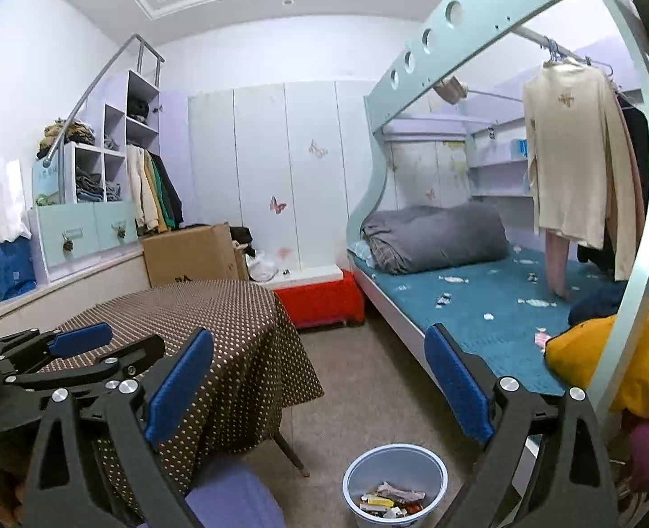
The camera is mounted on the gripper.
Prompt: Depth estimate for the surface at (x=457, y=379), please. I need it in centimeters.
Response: It's 8.5 centimeters away.

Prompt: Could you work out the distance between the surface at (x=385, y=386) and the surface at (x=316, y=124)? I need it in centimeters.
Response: About 179.3 centimeters.

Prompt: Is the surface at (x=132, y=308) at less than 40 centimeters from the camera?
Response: no

